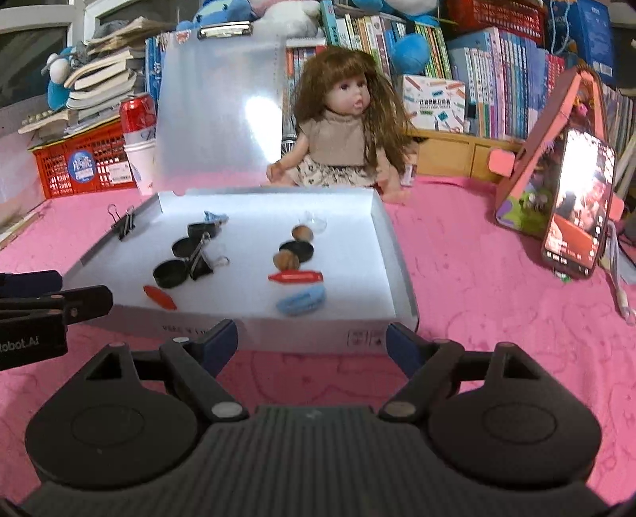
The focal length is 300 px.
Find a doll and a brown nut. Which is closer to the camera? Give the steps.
Doll: pixel (349, 115), depth: about 38.8 cm
Brown nut: pixel (286, 261), depth: about 25.8 cm
Compare the depths: 25.8 < 38.8
Closer: brown nut
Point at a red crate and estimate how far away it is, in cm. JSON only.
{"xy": [102, 144], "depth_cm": 47.0}
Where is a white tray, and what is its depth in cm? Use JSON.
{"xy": [358, 257], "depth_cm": 28.3}
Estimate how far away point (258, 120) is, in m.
0.436
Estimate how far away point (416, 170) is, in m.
0.488
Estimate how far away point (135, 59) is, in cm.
39.6
